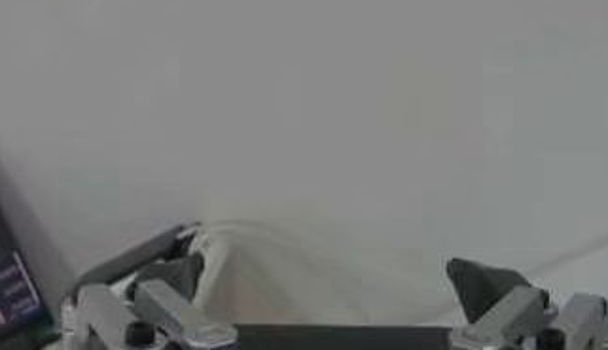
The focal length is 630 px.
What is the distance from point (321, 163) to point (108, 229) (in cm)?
28.7

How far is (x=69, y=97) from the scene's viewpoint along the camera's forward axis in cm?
73.6

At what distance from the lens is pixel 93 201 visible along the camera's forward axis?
780mm

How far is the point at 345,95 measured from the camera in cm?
68.2

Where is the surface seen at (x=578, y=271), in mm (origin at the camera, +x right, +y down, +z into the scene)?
(295, 102, 679)

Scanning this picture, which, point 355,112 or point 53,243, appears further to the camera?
point 53,243

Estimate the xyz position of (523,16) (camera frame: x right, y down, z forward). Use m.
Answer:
(0.226, -0.163, 0.625)

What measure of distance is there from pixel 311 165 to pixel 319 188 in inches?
1.12

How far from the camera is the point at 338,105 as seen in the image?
2.253 feet

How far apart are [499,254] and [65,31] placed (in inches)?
22.03

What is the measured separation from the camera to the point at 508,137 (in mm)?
671

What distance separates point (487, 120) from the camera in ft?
2.191

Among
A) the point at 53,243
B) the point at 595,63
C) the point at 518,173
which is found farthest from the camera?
the point at 53,243

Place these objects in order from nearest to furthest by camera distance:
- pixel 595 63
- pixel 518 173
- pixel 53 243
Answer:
pixel 595 63
pixel 518 173
pixel 53 243

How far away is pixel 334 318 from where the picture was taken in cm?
77.9

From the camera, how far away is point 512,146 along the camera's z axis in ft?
2.209

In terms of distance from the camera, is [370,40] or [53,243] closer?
[370,40]

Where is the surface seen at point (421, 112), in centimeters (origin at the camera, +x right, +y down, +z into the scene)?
(12.8, -6.9, 67.6)

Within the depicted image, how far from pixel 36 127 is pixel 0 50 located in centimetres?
10.1

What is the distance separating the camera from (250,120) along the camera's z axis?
70.9 centimetres

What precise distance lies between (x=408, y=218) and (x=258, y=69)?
240 millimetres

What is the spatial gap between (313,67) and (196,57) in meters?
0.134
